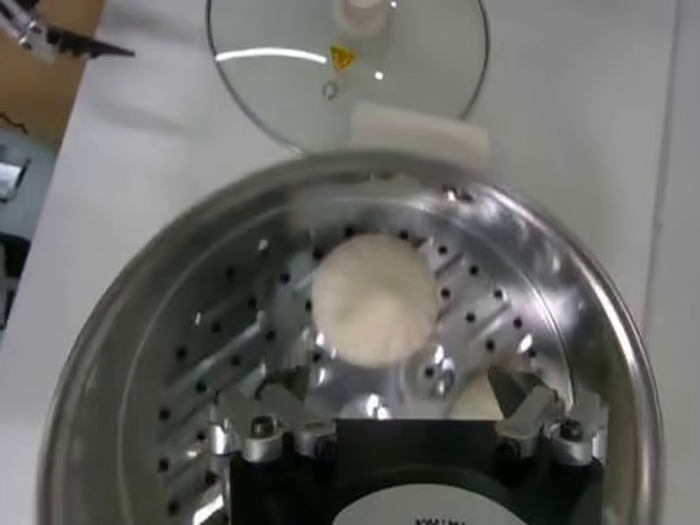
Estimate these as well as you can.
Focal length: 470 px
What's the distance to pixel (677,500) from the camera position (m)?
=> about 0.450 m
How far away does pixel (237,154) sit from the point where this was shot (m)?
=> about 0.462 m
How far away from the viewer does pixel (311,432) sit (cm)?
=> about 14.6 cm
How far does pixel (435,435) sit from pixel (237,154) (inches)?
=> about 14.6 in
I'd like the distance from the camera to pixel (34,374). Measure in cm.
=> about 41.7 cm
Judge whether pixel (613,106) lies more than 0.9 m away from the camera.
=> no
